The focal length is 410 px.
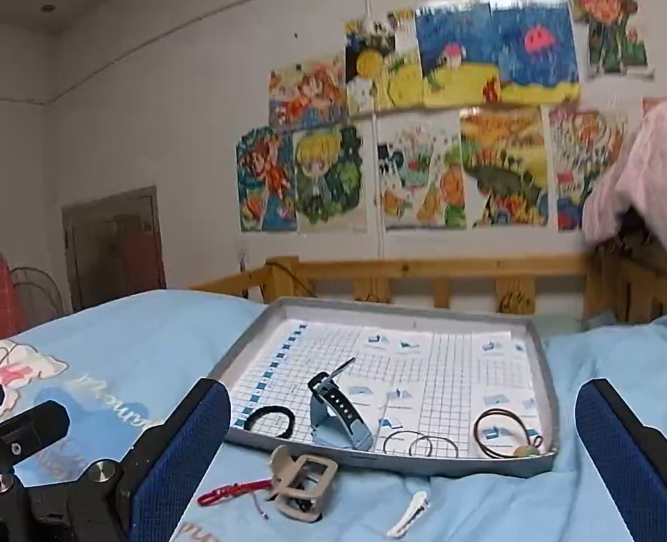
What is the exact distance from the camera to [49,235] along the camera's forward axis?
2174 mm

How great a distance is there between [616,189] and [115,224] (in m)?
2.02

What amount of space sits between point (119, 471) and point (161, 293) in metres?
0.64

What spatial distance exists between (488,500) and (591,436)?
0.737ft

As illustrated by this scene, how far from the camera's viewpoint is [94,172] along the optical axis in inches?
73.87

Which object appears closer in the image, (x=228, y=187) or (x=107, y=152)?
(x=228, y=187)

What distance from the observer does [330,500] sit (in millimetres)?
306

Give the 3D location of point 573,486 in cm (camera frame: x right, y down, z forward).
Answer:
(17.5, 16.7, 24.3)

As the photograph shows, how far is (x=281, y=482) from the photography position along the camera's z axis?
295 mm

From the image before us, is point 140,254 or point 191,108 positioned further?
point 140,254

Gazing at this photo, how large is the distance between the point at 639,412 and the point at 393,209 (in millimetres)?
1047

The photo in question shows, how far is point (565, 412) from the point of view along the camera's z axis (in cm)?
34.3

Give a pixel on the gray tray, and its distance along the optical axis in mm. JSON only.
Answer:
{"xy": [545, 392], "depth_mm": 364}

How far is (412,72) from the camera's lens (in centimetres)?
117.3

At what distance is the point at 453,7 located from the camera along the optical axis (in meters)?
1.08

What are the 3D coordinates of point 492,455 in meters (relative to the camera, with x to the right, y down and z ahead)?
(0.136, 0.166, 0.323)

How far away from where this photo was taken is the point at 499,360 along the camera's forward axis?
1.453 feet

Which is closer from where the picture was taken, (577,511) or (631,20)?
(577,511)
